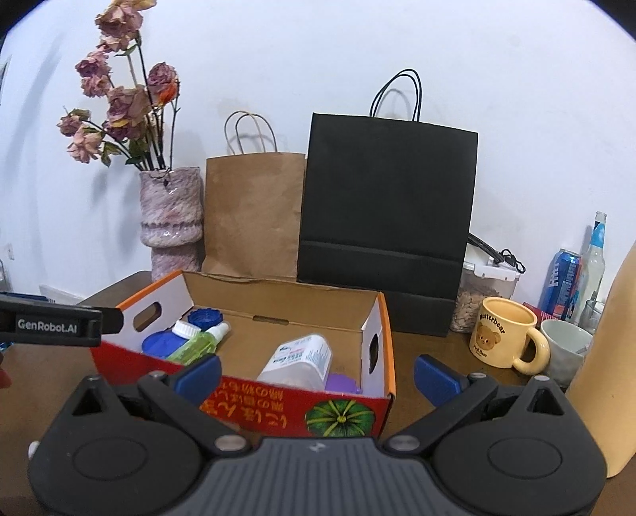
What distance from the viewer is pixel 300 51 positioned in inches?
17.24

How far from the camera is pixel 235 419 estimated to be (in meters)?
0.254

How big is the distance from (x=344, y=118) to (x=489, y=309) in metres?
0.368

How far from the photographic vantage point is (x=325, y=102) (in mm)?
471

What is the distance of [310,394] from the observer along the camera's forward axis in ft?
0.736

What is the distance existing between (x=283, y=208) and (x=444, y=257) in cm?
27.7

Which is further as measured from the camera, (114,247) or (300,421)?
(114,247)

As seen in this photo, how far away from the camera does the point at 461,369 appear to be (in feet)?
1.206

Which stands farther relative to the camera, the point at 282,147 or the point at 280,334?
the point at 282,147

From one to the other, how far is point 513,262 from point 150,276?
2.478ft

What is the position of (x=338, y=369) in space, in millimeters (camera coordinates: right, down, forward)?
(24, 105, 365)

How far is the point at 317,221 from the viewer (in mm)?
443

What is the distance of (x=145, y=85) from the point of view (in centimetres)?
32.3

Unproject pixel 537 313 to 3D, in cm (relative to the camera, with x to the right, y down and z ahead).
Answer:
(43.2, 5.4, 46.8)

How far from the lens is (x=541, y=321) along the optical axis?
1.429 ft

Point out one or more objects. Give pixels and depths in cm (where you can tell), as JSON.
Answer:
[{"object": "green spray bottle", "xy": [196, 344], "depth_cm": 33.5}, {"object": "white cup", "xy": [567, 349]}, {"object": "yellow bear mug", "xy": [505, 334], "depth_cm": 35.1}, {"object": "blue can", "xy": [564, 278], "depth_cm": 43.8}, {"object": "open cardboard box", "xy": [302, 412], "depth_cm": 23.4}, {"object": "jar", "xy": [483, 294], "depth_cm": 43.1}]

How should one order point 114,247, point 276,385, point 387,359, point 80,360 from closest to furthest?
point 276,385 < point 387,359 < point 80,360 < point 114,247

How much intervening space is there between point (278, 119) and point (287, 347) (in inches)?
16.90
